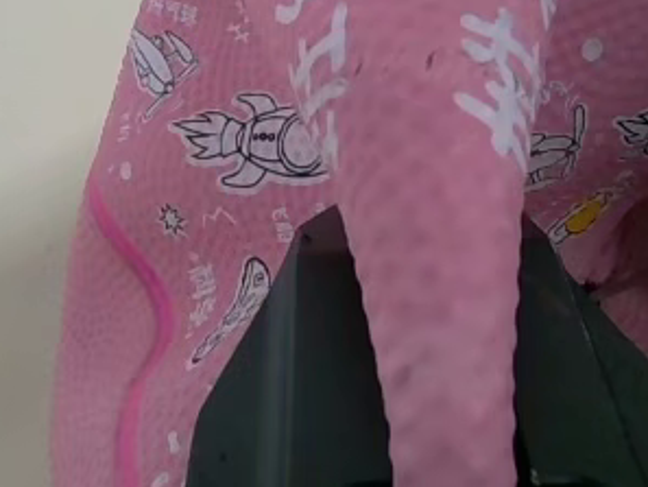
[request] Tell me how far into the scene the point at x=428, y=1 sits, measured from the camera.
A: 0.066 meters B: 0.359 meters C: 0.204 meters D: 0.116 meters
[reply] A
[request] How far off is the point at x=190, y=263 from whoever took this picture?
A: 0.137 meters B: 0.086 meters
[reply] A
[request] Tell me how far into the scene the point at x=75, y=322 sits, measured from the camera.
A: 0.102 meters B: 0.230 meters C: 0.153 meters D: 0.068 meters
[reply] C
